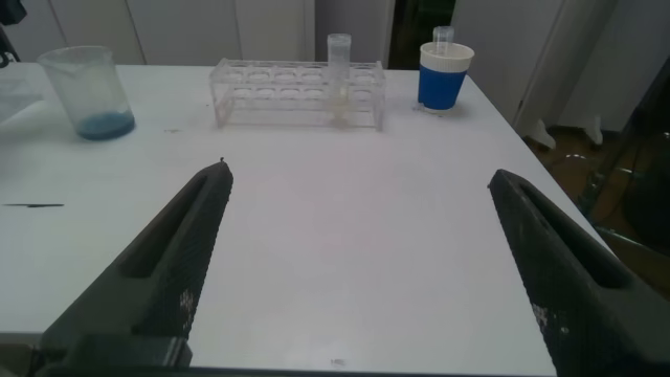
- the spot at x=344, y=101 depth from viewpoint: 485 millimeters
- depth to the white tube at x=339, y=76: 468 millimeters
- the spot at x=647, y=302 distance from viewpoint: 70 millimeters
- camera-to-spot at x=414, y=162 distance: 430 millimeters
